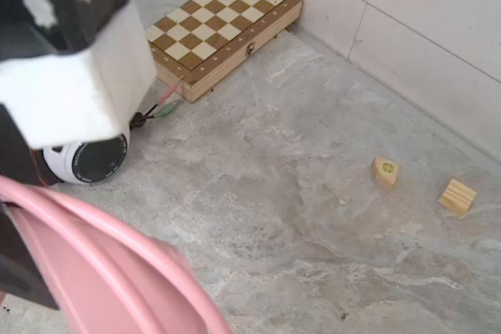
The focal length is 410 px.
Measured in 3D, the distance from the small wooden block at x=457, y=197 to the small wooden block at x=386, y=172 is 3.2 in.
